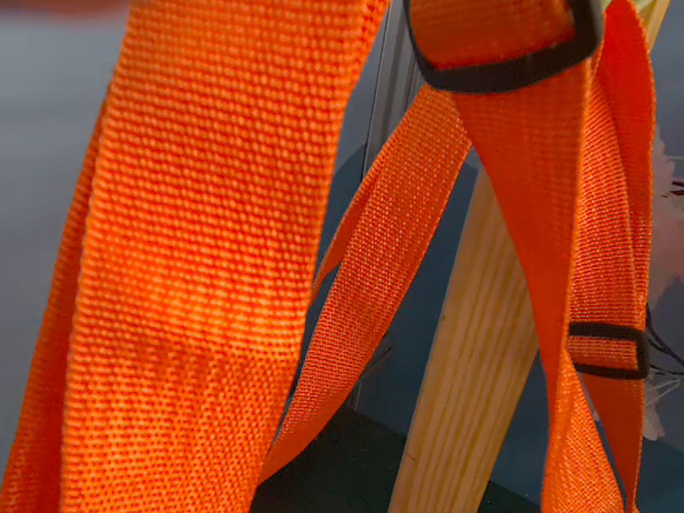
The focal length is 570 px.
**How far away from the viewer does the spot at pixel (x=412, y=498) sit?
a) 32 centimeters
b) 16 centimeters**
a) 32 centimeters

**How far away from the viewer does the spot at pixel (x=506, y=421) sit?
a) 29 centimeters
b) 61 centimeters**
a) 29 centimeters

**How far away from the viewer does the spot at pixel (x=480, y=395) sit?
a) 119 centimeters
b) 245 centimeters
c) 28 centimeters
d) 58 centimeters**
c) 28 centimeters

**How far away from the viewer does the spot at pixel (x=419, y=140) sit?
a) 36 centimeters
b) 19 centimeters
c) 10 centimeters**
b) 19 centimeters

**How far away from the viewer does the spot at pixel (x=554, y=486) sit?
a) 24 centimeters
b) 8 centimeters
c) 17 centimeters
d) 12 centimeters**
c) 17 centimeters

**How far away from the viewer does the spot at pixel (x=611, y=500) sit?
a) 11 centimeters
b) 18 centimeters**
b) 18 centimeters

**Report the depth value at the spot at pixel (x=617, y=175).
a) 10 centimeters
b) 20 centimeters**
b) 20 centimeters

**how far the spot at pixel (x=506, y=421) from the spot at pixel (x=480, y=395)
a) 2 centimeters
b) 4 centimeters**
a) 2 centimeters

